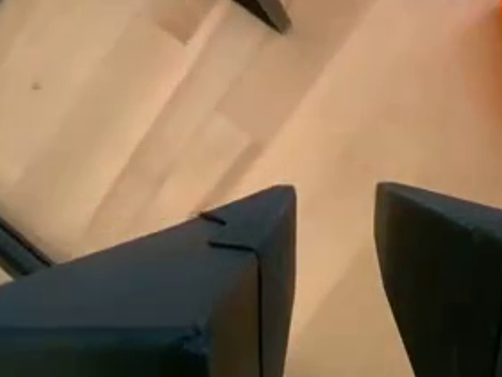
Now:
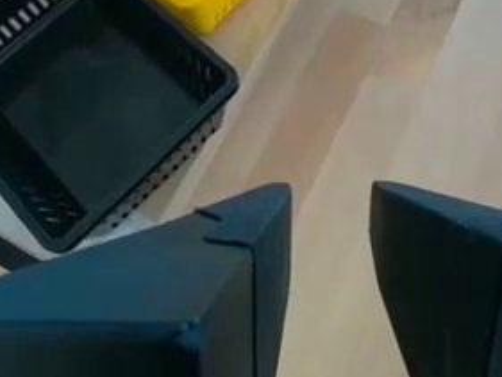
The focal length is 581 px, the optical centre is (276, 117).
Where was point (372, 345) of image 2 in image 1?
[473, 80]
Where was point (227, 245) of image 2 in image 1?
on the gripper
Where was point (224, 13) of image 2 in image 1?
out of view
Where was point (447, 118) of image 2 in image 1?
out of view
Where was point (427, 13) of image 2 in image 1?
out of view
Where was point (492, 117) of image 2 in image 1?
out of view
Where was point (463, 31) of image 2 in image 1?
out of view
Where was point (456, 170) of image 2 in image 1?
out of view
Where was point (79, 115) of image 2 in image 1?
out of view
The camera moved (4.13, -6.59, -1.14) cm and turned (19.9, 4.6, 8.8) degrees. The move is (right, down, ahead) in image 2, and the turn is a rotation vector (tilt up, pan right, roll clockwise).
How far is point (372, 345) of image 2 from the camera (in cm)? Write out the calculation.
Match in image 1: (473, 80)
Lens distortion: small
With the camera's turn undone = (473, 80) rotated by (-19.9, -4.6, -8.8) degrees = (435, 257)
Parallax in y = 257 − 345 = -88 px
Pixels from centre = 257 − 117 = 140 px
Depth = (focal length × move down − pixels from centre × move ahead) / parallax = (581 × (-6.59) − 140 × (-1.14)) / (-88) = (-3828.79 − (-159.6)) / (-88) = -3669.19 / (-88) = 41.7 cm
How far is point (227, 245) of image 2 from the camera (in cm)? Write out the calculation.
Match in image 1: it moves with the camera, so can't triangulate
Depth by eye ≈ 6.5 cm
